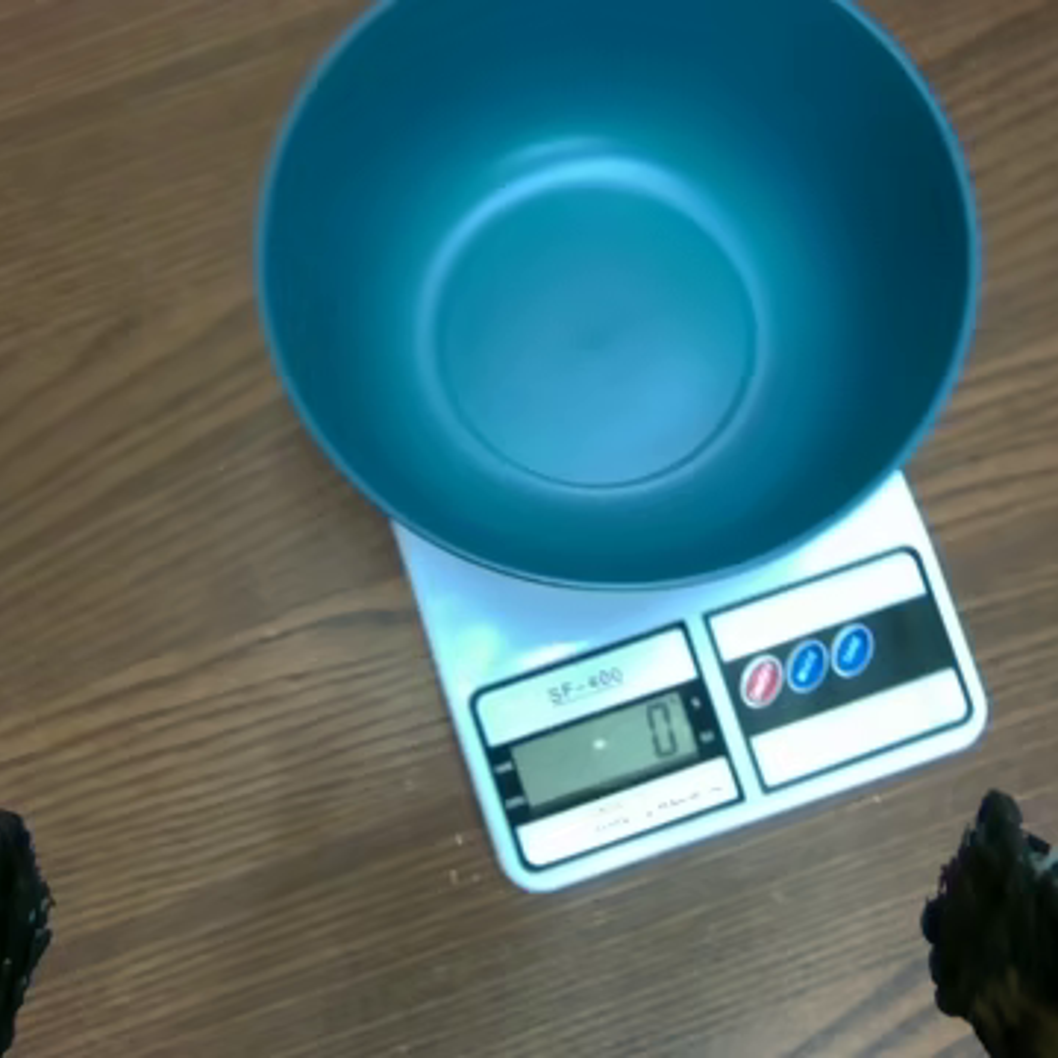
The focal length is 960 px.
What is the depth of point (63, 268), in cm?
33.6
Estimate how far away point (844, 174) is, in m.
0.256
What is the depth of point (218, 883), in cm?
29.3
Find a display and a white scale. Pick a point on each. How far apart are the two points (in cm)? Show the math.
Display: pixel (627, 745), depth ≈ 28.3 cm
White scale: pixel (677, 709), depth ≈ 28.4 cm
Gap in the image plane ≈ 1.8 cm
Depth gap = 28.4 − 28.3 = 0.1 cm
Distance = √(gap in the image plane² + depth gap²) = √(1.8² + 0.1²) = 1.8 cm
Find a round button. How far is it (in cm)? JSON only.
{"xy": [853, 645], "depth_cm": 28.5}
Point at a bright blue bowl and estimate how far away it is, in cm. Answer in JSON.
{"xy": [618, 248], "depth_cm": 29.0}
